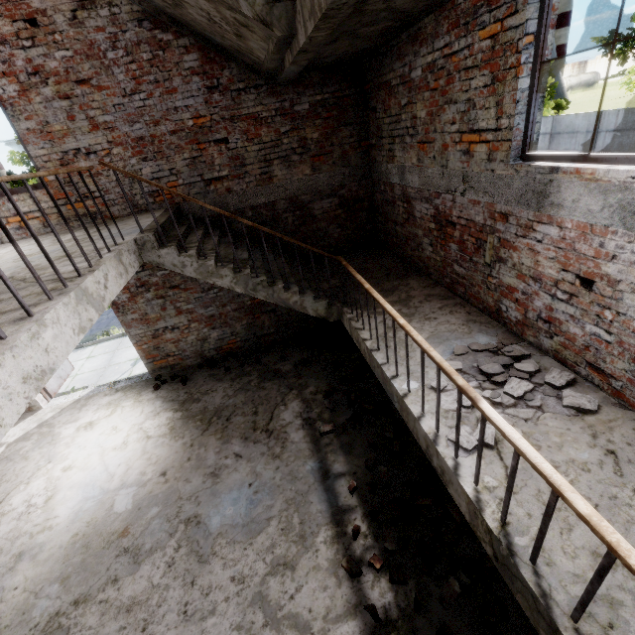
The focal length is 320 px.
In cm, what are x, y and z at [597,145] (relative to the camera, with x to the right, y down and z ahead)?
(1501, -922, 1700)

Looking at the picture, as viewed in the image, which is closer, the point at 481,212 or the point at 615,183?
the point at 615,183

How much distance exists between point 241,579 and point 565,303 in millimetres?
4501

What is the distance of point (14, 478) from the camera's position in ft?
18.1

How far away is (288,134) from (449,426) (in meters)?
5.52

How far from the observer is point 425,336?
12.9 ft

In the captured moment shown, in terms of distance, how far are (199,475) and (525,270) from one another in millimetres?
5199

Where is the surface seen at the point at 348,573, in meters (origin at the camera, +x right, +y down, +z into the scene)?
(0.34, 2.80, 3.46)

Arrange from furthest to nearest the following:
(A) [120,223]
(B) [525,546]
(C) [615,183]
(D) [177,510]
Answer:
(A) [120,223] → (D) [177,510] → (C) [615,183] → (B) [525,546]

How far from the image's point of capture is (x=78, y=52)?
471cm

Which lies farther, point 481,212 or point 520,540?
point 481,212

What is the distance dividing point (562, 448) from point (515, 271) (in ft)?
5.95

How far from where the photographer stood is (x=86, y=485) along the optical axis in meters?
5.13

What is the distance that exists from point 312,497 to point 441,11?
5999 millimetres

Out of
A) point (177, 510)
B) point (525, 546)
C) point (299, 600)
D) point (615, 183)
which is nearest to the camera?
point (525, 546)

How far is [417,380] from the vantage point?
10.9ft

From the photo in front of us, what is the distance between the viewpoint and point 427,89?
403 centimetres

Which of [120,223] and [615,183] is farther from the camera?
[120,223]

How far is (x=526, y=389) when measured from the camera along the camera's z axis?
2904 mm

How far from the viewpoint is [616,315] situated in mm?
2512

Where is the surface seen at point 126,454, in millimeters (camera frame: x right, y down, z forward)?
(-3334, 2399, 5543)

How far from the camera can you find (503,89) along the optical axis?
296 centimetres

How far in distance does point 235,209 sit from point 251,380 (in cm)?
347
